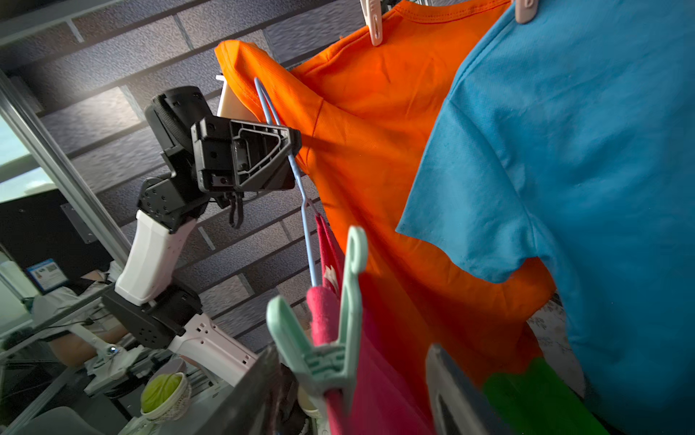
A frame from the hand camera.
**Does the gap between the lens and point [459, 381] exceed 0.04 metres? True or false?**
True

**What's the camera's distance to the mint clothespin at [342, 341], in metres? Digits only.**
0.092

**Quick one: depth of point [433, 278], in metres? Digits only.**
0.308

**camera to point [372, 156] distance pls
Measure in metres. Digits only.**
0.263

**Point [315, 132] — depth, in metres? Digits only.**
0.253

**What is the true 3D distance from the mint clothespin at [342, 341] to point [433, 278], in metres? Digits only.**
0.242

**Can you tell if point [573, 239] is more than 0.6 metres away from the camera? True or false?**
False

